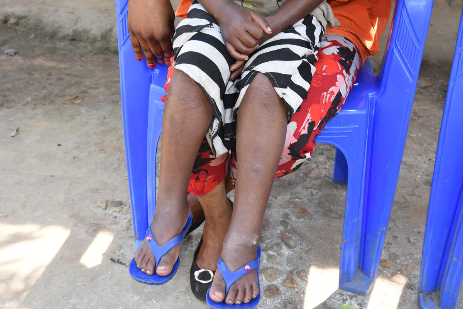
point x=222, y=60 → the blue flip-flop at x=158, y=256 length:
36.1 centimetres.
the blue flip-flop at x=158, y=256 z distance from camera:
115.7 centimetres.
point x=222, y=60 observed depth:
110.9 centimetres.
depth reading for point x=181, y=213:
116.3 centimetres.
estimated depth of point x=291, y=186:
163.7 centimetres.
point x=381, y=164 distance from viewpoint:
120.2 centimetres.
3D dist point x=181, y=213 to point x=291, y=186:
53.1 centimetres.
